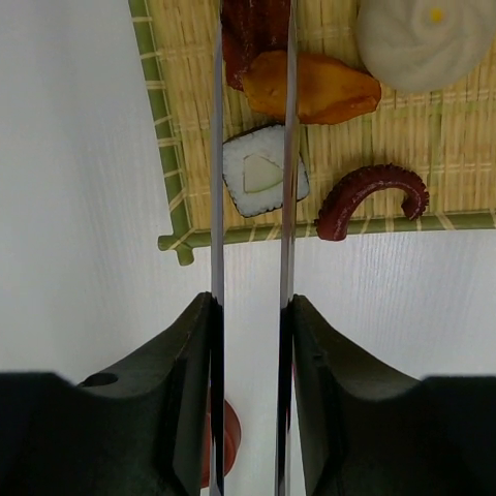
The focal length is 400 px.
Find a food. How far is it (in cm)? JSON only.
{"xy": [419, 45], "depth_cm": 16.3}
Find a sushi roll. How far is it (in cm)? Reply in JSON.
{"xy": [253, 155], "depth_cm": 20.1}
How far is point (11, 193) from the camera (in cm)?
26.1
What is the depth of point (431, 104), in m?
0.203
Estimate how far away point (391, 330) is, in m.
0.268
